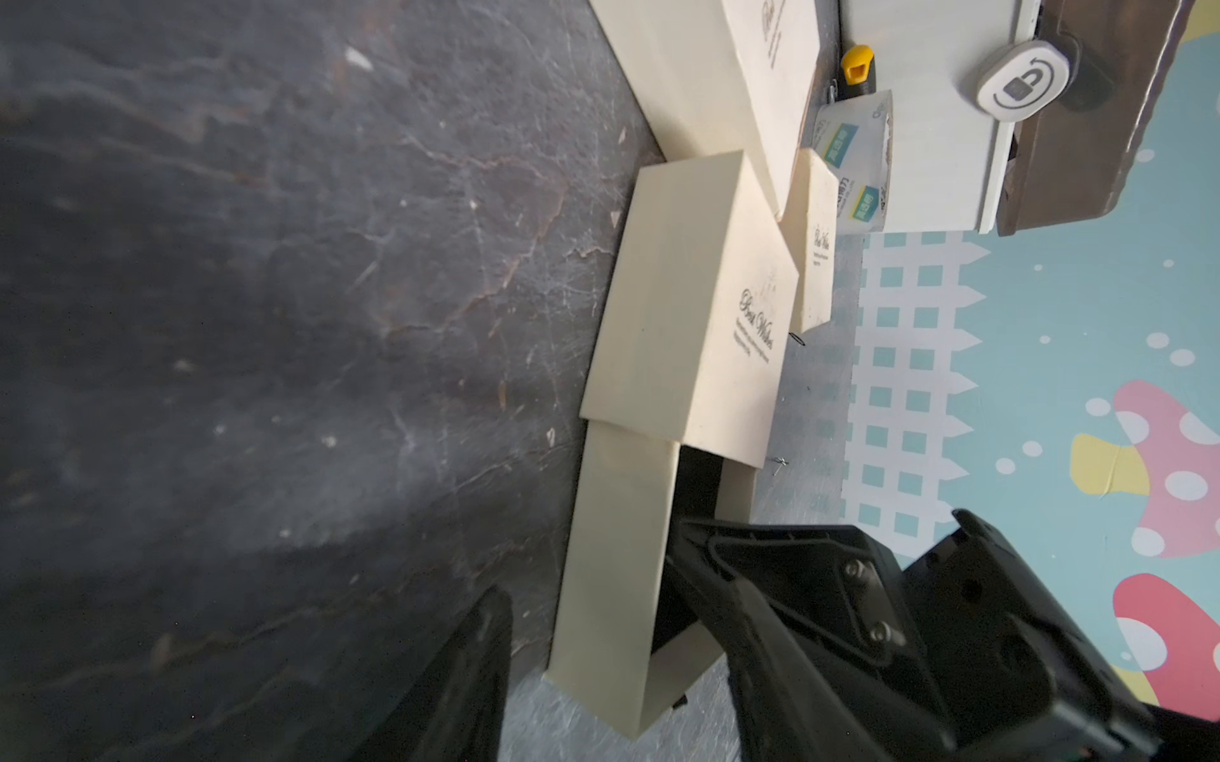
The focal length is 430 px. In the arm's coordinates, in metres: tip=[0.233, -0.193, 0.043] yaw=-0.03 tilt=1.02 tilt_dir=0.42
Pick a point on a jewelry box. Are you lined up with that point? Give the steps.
Jewelry box: at (686, 312)
Spot straight below the gripper: (517, 567)
Gap right in the image ≈ 0.039 m
Gap up in the image ≈ 0.063 m
Image right, in the arm's axes = (cos(yaw), sin(yaw)) = (cos(-0.03), sin(-0.03)) = (1.000, -0.030)
Image up, in the arm's axes = (-sin(yaw), cos(yaw)) = (0.030, 1.000)
Move = gap right × image right + gap up × image up = 0.039 × (1.000, -0.030) + 0.063 × (0.030, 1.000) = (0.041, 0.062) m
Target = tip + move = (0.233, -0.193) + (0.041, 0.062) = (0.274, -0.131) m
Length of the move = √(0.041² + 0.062²) = 0.074 m
Lined up (within 0.02 m)? 0.074 ≥ 0.02, so no
